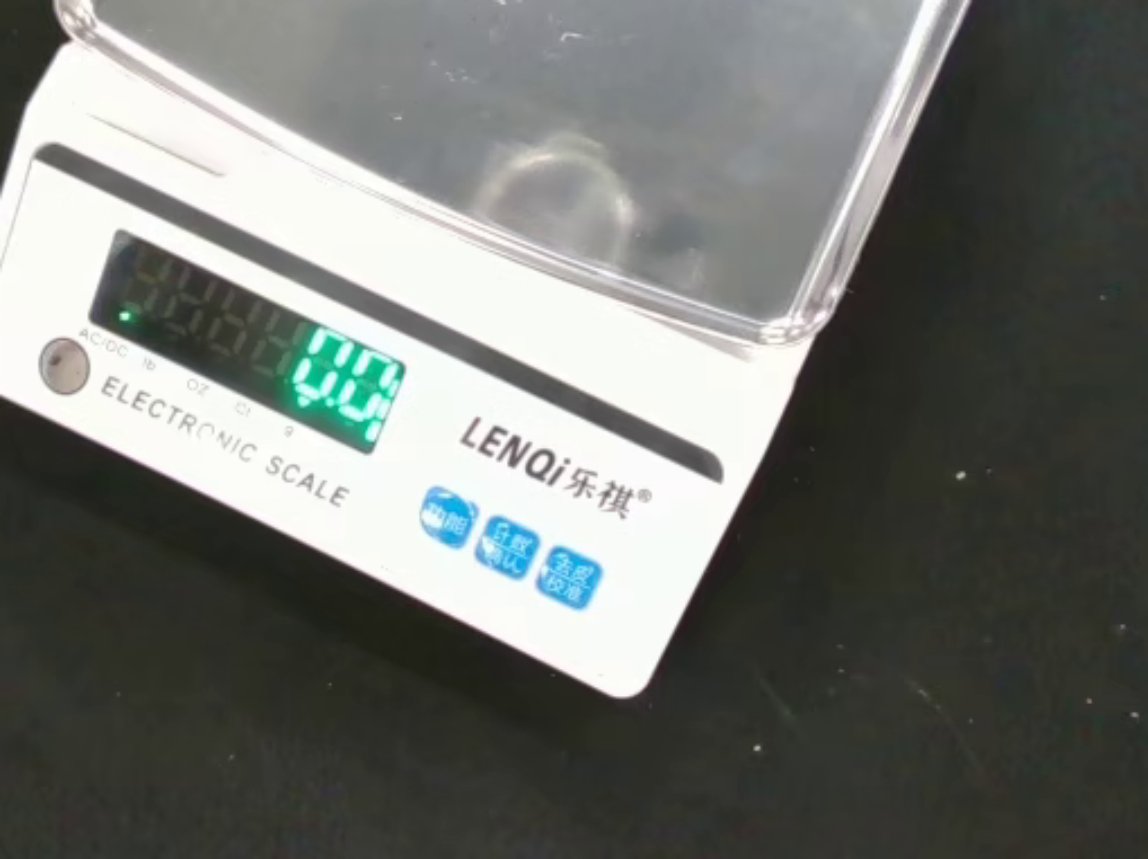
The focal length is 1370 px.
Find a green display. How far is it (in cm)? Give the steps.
Position in the image: (165, 305)
Opposite edges: (103, 275), (388, 410)
Apparent size = √((388 - 103)² + (410 - 275)²) = 315 px
True size ≈ 7.6 cm
Depth = focal length × true size / apparent size = 1370 × 7.6 / 315 = 33.1 cm
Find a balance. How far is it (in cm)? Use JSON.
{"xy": [472, 116], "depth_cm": 31.1}
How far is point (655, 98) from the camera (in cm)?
31.2
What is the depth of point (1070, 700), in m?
0.353
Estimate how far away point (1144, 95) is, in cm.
38.7
